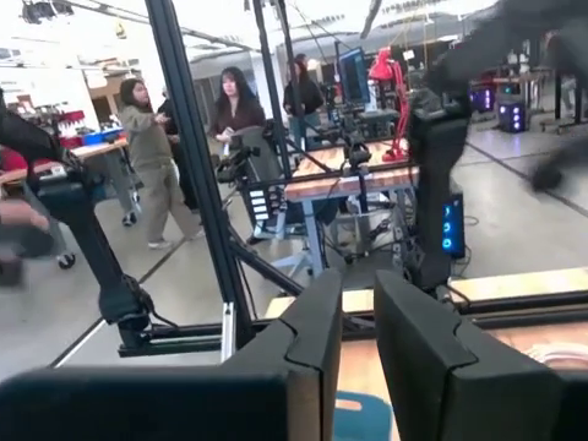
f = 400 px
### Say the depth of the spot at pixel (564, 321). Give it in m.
0.69 m.

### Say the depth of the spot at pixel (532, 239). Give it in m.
2.80 m.

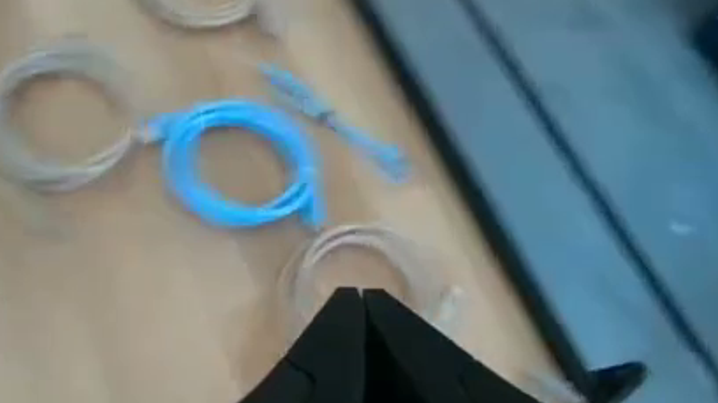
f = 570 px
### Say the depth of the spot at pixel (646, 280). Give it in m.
1.90 m.

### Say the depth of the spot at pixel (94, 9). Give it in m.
0.54 m.

